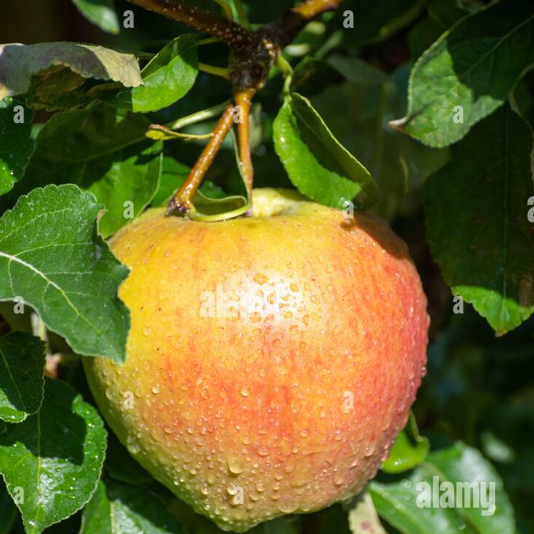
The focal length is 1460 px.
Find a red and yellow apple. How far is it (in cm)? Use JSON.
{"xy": [264, 355], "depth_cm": 33.5}
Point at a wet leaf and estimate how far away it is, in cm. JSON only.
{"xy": [59, 269], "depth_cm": 32.1}
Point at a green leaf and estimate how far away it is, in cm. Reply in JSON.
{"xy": [490, 221], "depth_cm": 37.1}
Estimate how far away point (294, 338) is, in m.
0.34
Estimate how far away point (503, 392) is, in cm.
54.2
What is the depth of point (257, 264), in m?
0.34
